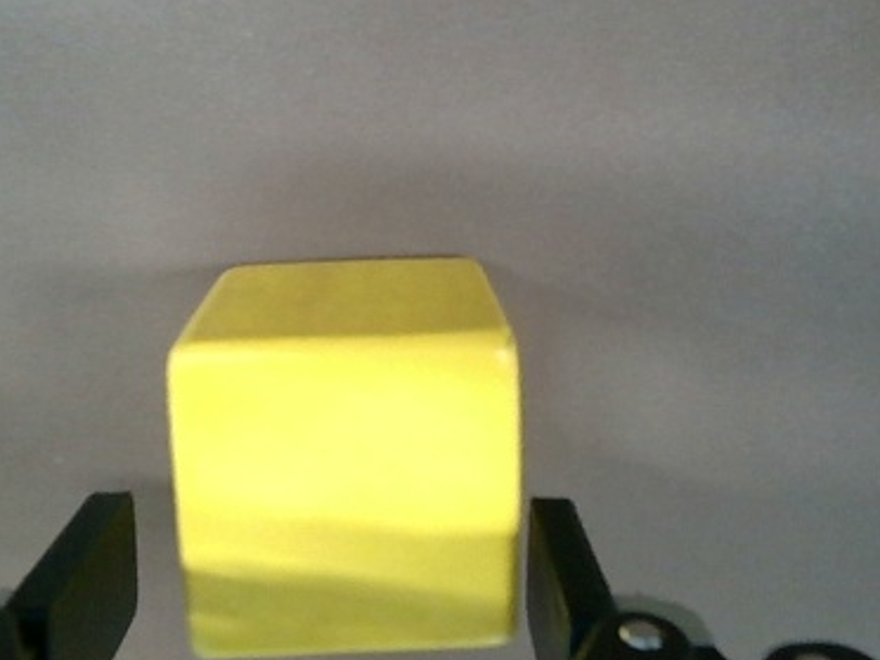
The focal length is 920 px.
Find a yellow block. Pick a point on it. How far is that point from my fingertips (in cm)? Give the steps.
Where the fingertips would meet: at (338, 540), depth ≈ 16.4 cm
Yellow block: at (341, 393), depth ≈ 12.7 cm
Ahead = object depth − fingertip depth = 12.7 − 16.4 = -3.7 cm
Right of the fingertips ≈ 0.3 cm
Down from the fingertips ≈ -3.4 cm
Distance = √(ahead² + right² + down²) = √((-3.7)² + 0.3² + (-3.4)²) = 5.0 cm
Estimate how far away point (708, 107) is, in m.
0.171
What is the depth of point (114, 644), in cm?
14.5
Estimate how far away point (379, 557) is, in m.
0.130
